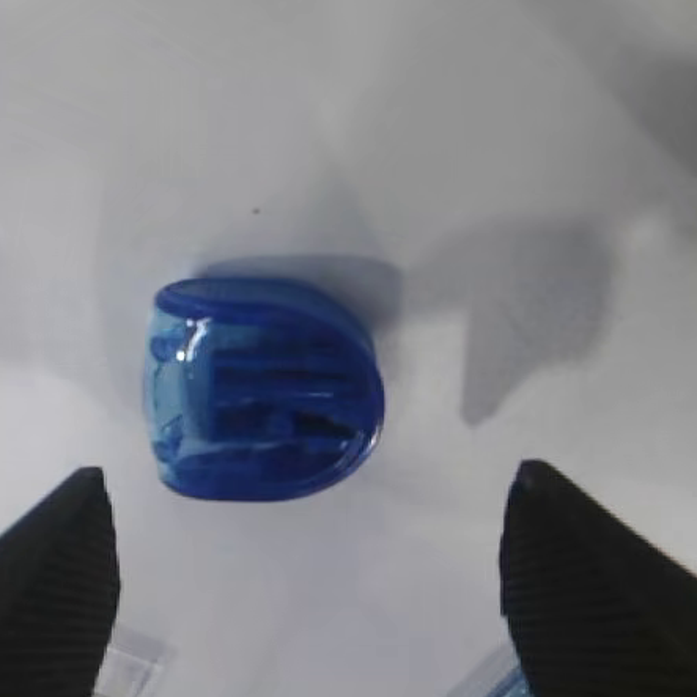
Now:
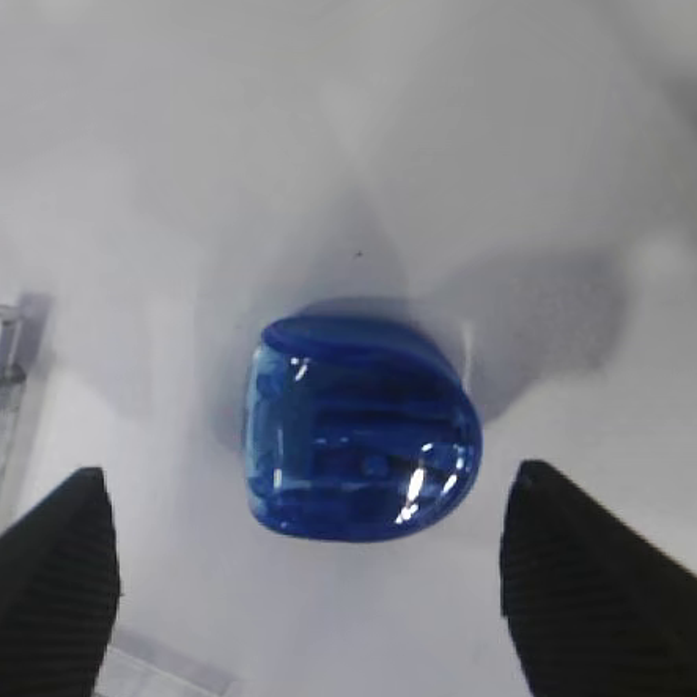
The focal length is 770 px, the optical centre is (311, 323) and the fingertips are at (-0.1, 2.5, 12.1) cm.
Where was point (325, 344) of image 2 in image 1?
[223, 305]
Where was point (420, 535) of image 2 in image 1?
[330, 492]
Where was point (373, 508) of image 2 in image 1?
[282, 468]
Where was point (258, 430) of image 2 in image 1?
[159, 394]
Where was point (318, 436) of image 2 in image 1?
[222, 398]
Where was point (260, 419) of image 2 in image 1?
[159, 383]
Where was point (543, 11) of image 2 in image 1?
out of view
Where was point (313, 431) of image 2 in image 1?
[217, 393]
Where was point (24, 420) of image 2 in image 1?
out of view
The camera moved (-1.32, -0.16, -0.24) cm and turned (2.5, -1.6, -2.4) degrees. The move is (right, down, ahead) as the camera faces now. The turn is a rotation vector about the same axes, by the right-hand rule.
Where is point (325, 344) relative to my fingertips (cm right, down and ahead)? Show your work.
Match in image 1: (223, 305)
Lens distortion: small
Without the rotation = (223, 305) rotated by (-2.5, 1.6, 2.4) degrees = (245, 335)
Shift in x = 245 - 325 = -80 px
Pixels from centre = 245 - 311 = -66 px
Depth = (focal length × move right - pixels from centre × move ahead) / shift = (770 × (-1.32) - (-66) × (-0.24)) / (-80) = (-1016.4 - 15.84) / (-80) = -1032.24 / (-80) = 12.9 cm
Right of the camera = (x - centre x) × depth / focal length = (325 - 311) × 12.9 / 770 = 0.2 cm
Down from the camera = (y - centre y) × depth / focal length = (344 - 323) × 12.9 / 770 = 0.4 cm
From the fingertips = (right, down, depth) - fingertips = (0.2, 0.4, 12.9) - (-0.1, 2.5, 12.1) = (0.3, -2.1, 0.8) cm
Between the fingers? no
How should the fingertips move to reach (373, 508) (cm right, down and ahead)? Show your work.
Match in image 1: (282, 468)
Lens distortion: small
Without the rotation = (282, 468) rotated by (-2.5, 1.6, 2.4) degrees = (297, 502)
Shift in x = 297 - 373 = -76 px
Pixels from centre = 297 - 311 = -14 px
Depth = (focal length × move right - pixels from centre × move ahead) / shift = (770 × (-1.32) - (-14) × (-0.24)) / (-76) = (-1016.4 - 3.36) / (-76) = -1019.76 / (-76) = 13.4 cm
Right of the camera = (x - centre x) × depth / focal length = (373 - 311) × 13.4 / 770 = 1.1 cm
Down from the camera = (y - centre y) × depth / focal length = (508 - 323) × 13.4 / 770 = 3.2 cm
From the fingertips = (right, down, depth) - fingertips = (1.1, 3.2, 13.4) - (-0.1, 2.5, 12.1) = (1.2, 0.7, 1.3) cm
Between the fingers? maybe
